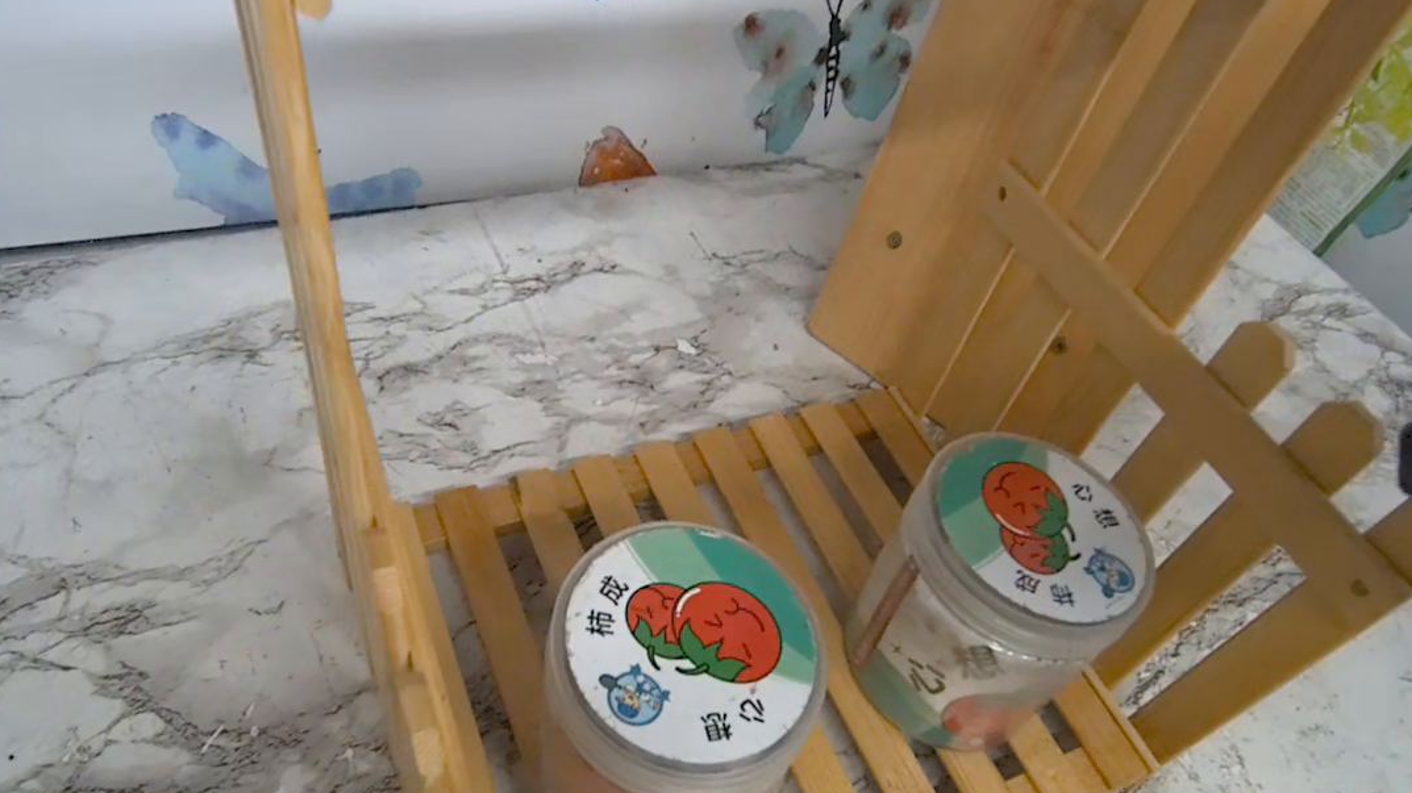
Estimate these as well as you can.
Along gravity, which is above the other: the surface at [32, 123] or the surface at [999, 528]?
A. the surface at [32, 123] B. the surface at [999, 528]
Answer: B
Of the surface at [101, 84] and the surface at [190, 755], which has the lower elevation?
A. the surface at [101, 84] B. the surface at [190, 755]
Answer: B
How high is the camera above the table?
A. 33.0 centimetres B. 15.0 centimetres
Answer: A
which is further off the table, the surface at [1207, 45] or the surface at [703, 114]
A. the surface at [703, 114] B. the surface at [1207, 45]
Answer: B
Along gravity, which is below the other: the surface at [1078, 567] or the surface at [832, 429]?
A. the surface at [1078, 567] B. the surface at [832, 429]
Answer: B
